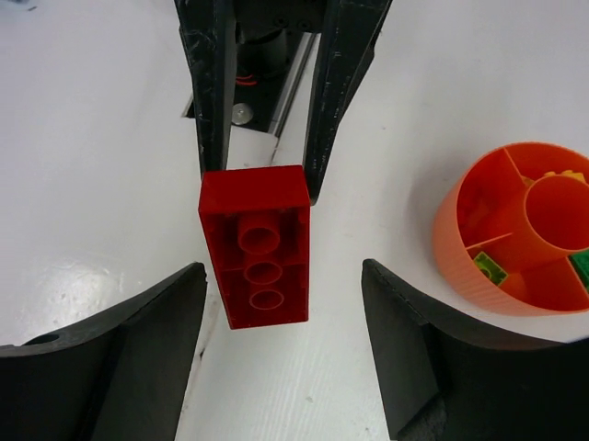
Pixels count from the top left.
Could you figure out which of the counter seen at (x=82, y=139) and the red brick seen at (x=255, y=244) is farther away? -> counter
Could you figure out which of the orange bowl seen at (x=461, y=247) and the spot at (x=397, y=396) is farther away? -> orange bowl seen at (x=461, y=247)
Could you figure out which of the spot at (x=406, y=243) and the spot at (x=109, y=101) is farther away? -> spot at (x=109, y=101)
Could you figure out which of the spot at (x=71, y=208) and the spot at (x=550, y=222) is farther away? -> spot at (x=71, y=208)
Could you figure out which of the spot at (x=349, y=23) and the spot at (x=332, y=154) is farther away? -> spot at (x=332, y=154)
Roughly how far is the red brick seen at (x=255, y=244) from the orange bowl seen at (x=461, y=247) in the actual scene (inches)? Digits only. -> 9.1
